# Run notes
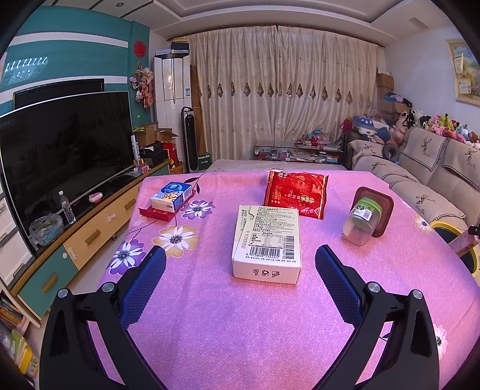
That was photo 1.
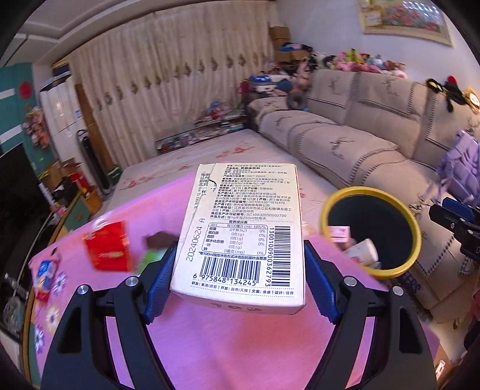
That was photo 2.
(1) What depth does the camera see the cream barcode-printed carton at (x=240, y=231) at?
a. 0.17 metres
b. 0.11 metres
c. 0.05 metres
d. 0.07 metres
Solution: b
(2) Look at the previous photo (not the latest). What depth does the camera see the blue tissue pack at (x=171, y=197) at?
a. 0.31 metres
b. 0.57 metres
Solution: a
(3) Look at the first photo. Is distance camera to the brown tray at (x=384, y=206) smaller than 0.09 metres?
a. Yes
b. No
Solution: b
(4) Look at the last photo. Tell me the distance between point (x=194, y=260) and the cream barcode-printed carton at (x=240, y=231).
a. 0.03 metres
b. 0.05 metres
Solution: a
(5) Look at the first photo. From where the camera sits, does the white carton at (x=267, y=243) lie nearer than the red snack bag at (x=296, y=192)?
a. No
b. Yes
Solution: b
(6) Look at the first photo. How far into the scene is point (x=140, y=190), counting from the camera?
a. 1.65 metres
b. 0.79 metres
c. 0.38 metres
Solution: c
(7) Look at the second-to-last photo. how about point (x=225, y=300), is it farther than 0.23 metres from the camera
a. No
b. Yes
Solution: a
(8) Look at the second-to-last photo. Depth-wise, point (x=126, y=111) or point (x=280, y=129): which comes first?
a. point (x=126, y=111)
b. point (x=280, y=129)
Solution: a
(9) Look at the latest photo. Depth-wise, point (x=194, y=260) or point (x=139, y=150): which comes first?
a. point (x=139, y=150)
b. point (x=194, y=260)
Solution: b
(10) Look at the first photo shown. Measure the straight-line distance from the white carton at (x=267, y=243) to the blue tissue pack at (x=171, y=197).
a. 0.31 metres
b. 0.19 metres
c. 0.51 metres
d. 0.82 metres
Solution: b
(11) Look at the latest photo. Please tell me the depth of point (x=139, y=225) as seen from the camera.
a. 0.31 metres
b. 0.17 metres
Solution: a
